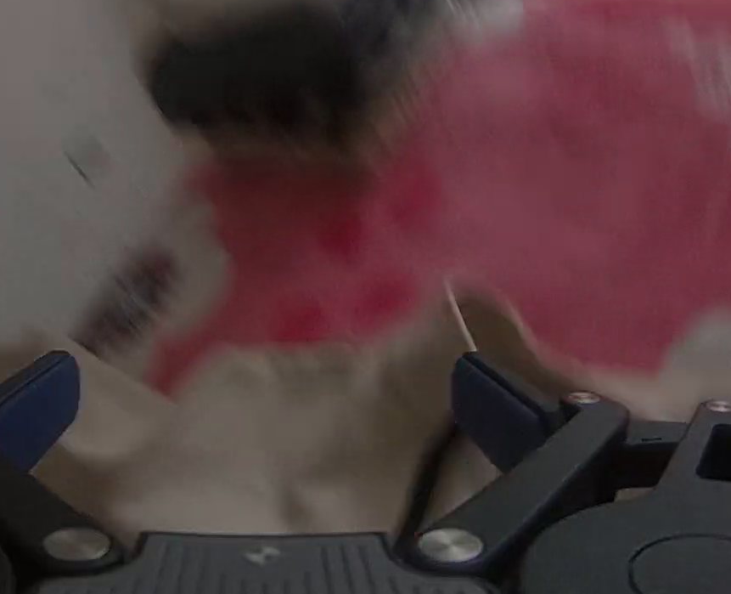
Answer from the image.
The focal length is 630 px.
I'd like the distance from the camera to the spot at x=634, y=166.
17.5 in.
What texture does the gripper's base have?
The dark base between the fingers has raised parallel ridges.
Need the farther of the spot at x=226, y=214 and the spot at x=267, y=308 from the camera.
The spot at x=226, y=214.
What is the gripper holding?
Nothing clearly visible
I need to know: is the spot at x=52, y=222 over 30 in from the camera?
Yes.
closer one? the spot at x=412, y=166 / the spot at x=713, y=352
The spot at x=713, y=352.
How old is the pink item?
Can't tell from the photo
